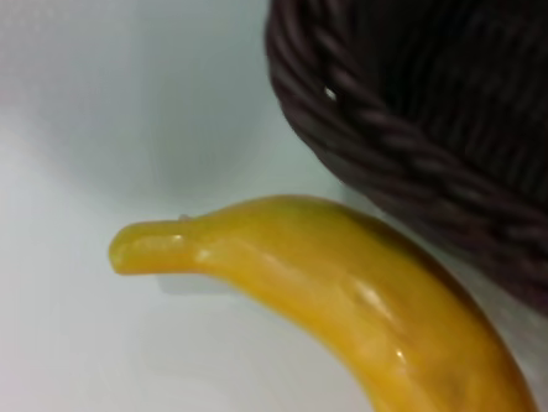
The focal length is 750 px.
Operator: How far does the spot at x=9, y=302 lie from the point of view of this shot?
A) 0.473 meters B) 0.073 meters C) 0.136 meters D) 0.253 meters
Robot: D) 0.253 meters
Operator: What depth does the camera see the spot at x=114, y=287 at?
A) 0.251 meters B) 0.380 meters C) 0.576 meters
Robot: A) 0.251 meters
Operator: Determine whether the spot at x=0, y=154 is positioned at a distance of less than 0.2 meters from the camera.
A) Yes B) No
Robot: B) No
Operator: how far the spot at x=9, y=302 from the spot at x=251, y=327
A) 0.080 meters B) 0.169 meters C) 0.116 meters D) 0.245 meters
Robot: A) 0.080 meters
